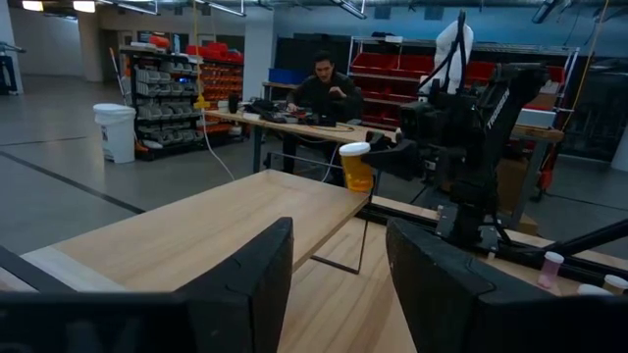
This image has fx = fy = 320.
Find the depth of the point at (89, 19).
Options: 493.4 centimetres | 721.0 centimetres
493.4 centimetres
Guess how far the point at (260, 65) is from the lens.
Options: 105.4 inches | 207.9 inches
207.9 inches
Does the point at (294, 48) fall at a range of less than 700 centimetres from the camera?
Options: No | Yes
Yes
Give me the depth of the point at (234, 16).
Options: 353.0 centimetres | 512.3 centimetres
512.3 centimetres
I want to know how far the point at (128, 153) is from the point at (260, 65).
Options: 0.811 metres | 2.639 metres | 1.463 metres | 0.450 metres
2.639 metres
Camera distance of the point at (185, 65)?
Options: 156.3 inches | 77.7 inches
156.3 inches
